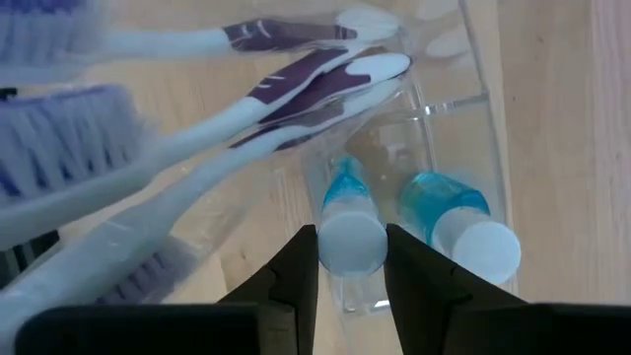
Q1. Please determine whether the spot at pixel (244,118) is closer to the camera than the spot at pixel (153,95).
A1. yes

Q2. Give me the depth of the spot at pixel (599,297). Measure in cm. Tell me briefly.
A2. Approximately 19.4 cm.

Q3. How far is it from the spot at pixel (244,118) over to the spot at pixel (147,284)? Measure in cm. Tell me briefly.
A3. approx 4.1 cm

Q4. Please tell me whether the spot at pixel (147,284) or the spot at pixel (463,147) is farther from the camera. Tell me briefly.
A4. The spot at pixel (463,147) lies farther out.

